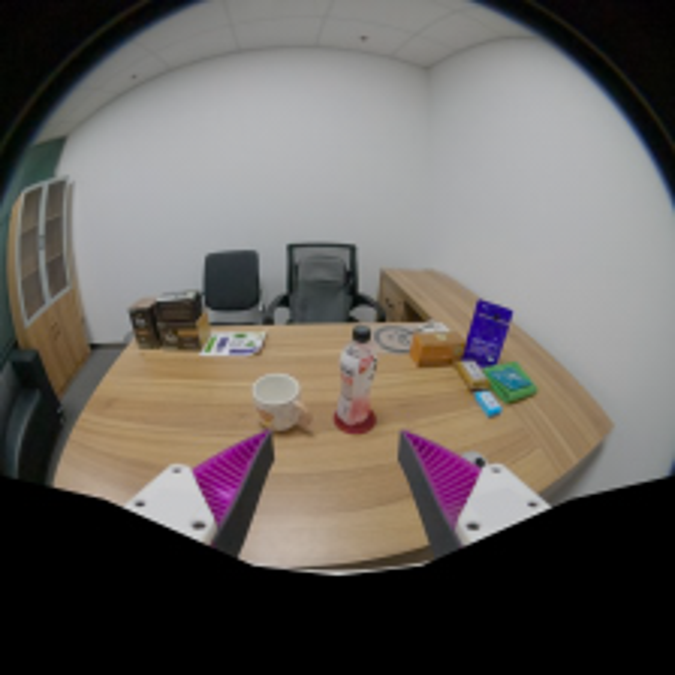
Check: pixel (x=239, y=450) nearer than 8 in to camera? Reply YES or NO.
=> YES
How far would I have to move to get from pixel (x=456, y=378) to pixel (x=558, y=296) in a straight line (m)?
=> 0.663 m
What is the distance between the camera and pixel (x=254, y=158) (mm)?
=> 1437 mm
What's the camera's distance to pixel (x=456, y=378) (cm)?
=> 67.2 cm
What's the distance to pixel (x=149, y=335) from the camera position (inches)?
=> 26.4 in
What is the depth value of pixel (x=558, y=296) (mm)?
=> 786 mm
